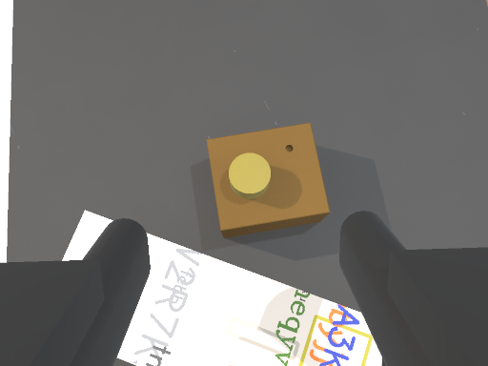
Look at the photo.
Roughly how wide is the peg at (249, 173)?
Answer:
22 mm.
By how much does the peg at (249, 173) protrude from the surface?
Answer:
14 mm.
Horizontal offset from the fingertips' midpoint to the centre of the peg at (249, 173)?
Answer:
49 mm.
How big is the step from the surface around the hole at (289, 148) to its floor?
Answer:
5 mm.
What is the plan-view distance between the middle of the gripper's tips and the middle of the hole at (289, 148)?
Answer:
72 mm.
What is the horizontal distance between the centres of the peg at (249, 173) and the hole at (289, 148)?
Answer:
29 mm.
